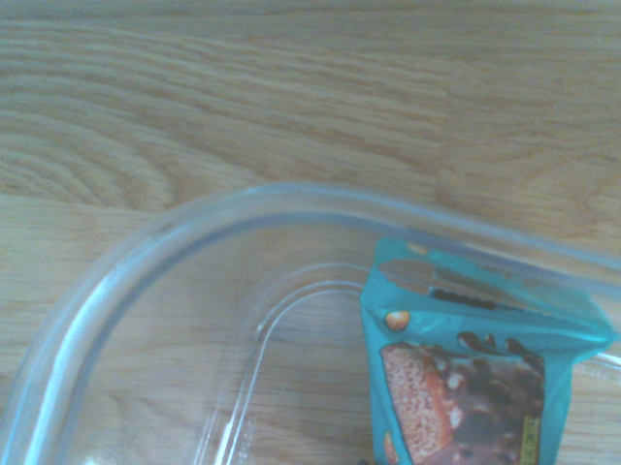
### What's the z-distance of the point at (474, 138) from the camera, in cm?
16.2cm.

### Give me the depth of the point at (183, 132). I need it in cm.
16.9cm.

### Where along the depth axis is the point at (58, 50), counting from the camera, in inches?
6.8in.

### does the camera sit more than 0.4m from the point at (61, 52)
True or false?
False.

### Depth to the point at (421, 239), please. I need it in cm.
16.3cm.

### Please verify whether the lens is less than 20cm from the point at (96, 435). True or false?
True.

